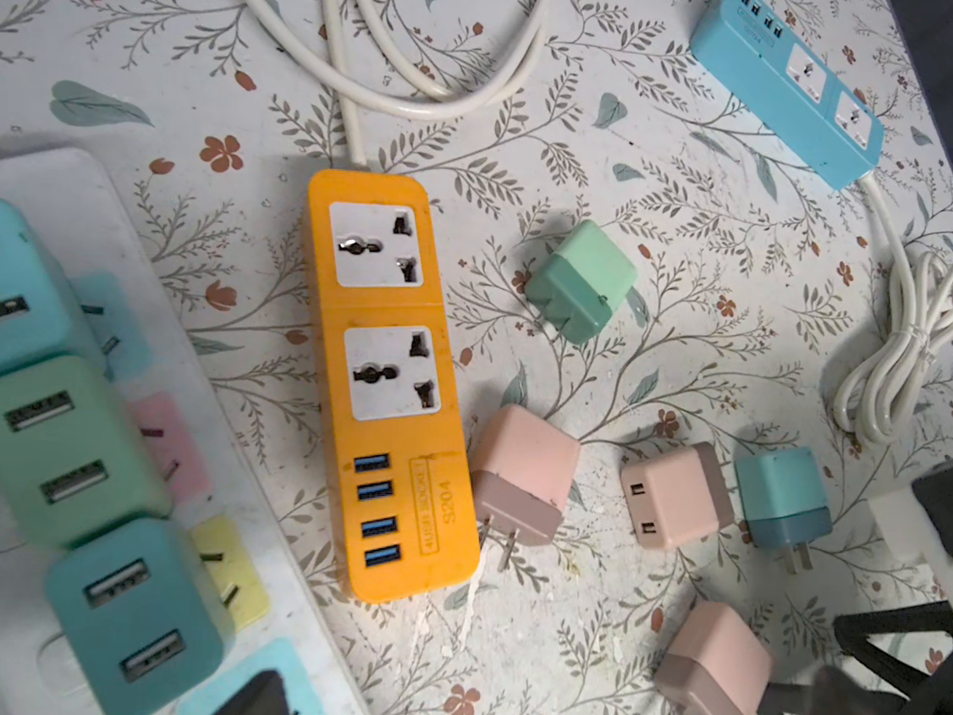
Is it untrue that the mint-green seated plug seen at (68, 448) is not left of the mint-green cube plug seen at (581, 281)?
yes
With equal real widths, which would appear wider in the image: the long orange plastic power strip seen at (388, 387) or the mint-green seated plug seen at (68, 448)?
the mint-green seated plug
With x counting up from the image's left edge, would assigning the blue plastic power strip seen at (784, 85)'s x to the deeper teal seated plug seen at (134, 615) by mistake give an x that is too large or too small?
too large
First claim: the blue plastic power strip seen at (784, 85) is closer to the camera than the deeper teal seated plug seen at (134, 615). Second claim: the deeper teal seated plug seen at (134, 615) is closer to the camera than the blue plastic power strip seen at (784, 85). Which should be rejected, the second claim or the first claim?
the first claim
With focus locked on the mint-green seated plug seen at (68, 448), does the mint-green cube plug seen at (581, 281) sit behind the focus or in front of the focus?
behind the focus
